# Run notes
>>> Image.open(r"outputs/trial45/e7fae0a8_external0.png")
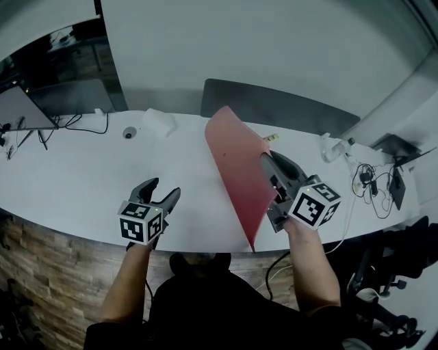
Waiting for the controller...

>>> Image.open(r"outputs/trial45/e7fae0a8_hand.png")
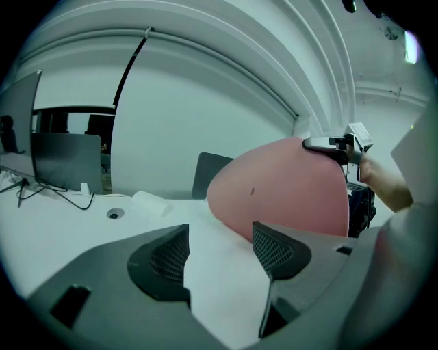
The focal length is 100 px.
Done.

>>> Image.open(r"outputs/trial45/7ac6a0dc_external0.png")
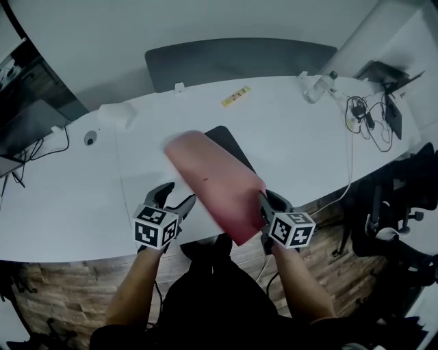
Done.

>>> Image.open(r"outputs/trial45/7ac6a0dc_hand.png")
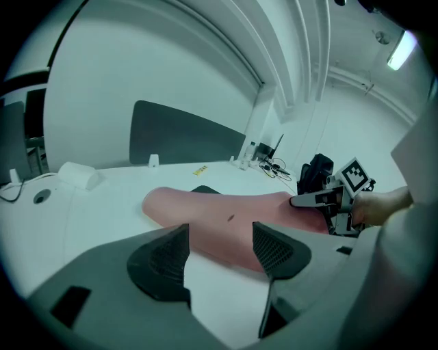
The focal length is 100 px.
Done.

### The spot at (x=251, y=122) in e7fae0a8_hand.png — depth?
84.8 cm

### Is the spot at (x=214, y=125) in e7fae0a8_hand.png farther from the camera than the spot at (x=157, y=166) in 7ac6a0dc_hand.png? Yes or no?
Yes

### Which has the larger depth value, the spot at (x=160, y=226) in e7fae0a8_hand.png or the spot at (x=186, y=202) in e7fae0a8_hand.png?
The spot at (x=186, y=202) in e7fae0a8_hand.png

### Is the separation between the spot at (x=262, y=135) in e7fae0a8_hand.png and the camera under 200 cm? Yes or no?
Yes

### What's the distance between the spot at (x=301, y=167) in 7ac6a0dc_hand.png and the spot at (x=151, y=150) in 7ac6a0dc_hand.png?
234.5 cm

